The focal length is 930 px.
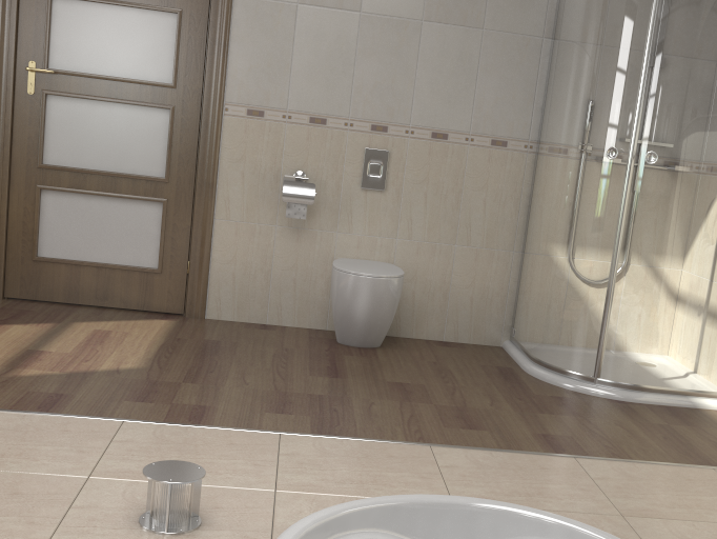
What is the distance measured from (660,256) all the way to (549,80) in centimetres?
114

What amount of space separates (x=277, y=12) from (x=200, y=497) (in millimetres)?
2823

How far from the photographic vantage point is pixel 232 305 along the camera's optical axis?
4709mm

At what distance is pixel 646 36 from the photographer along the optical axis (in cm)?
384

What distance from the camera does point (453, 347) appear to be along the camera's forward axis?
4.67m

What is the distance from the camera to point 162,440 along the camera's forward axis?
9.44ft

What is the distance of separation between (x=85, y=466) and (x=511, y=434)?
1.49m

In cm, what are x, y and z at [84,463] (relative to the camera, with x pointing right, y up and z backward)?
(-76, -54, -263)

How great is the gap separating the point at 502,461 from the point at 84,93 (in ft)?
9.05

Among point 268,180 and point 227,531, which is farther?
point 268,180

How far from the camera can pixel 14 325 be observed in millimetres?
4134

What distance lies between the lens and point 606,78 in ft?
13.0

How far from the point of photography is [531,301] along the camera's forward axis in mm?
4459

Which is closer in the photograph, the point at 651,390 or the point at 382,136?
the point at 651,390

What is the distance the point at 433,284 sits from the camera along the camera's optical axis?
4.75 metres

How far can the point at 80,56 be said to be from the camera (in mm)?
4527

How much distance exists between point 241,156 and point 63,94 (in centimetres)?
87

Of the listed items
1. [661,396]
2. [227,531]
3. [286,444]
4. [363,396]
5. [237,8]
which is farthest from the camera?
[237,8]

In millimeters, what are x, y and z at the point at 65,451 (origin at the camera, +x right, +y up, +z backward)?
(-838, -521, -2709)

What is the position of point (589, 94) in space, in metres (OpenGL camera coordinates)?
(1.01, 0.76, -4.04)

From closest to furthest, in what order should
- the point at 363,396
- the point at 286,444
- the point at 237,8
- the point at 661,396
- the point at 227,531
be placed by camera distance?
the point at 227,531 → the point at 286,444 → the point at 363,396 → the point at 661,396 → the point at 237,8

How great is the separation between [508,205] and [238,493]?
2.61 meters

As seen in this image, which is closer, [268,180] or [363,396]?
[363,396]
